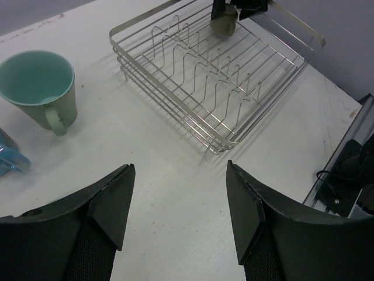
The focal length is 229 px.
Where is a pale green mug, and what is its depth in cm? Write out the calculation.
Position in the image: (41, 88)
Edge pixels: (23, 111), (63, 57)
Apparent size = sqrt((63 - 23)^2 + (111 - 57)^2) = 67 px
Physical size ≈ 10.6 cm
Depth = focal length * physical size / apparent size = 229 * 10.6 / 67 = 36.2 cm
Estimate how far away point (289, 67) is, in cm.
63.5
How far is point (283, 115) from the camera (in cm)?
55.8
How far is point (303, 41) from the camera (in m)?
0.689
